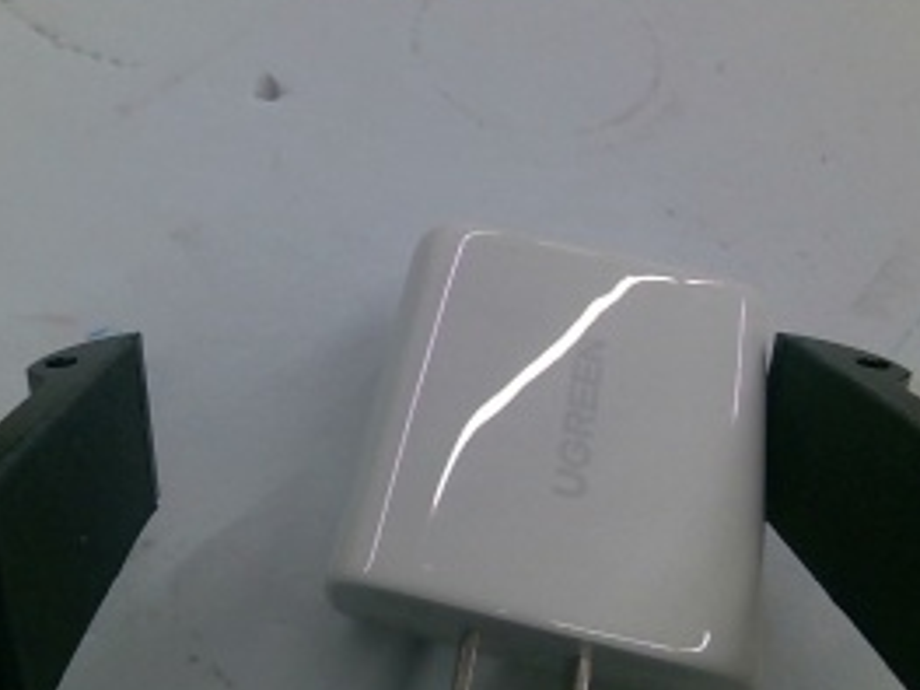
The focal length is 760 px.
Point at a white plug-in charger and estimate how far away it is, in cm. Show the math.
Location: (550, 534)
Edges: (356, 496), (761, 519)
Span in pixels = sqrt((761 - 356)**2 + (519 - 496)**2) = 406 px
Actual span ~ 4.2 cm
Depth = focal length * actual span / span in pixels = 760 * 4.2 / 406 = 7.9 cm
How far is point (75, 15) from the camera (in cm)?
15.4
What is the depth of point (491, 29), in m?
0.155
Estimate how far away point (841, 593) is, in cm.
8.0
